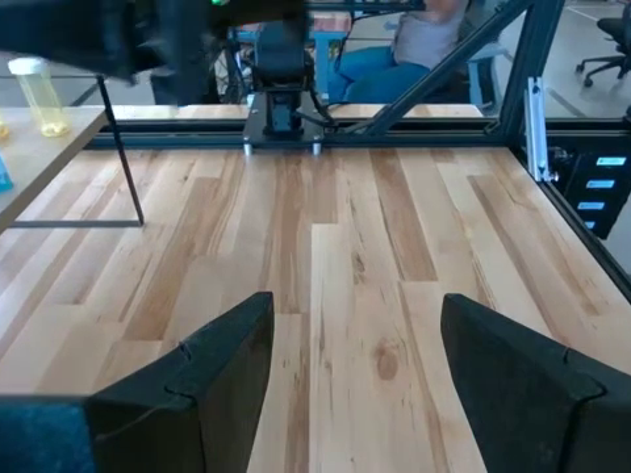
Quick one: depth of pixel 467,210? Roughly 0.535 metres.
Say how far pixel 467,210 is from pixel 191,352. Roughly 0.513 metres.
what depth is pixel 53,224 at Roughly 0.522 metres.
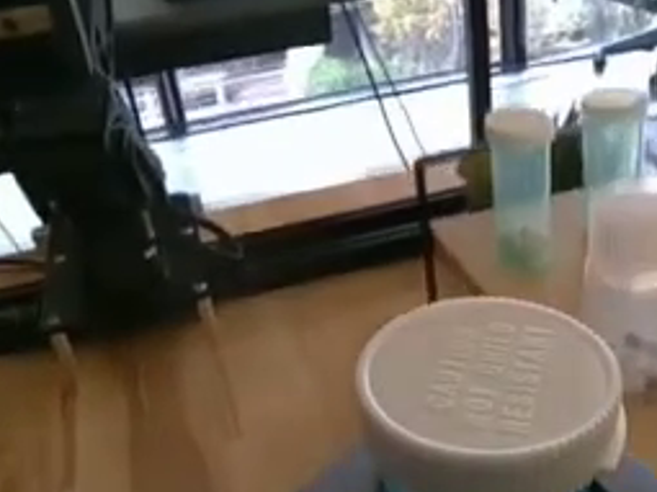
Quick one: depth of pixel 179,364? Roughly 0.588 metres.
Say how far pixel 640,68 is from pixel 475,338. Roughly 3.863 metres.
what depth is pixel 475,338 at Roughly 0.090 metres.
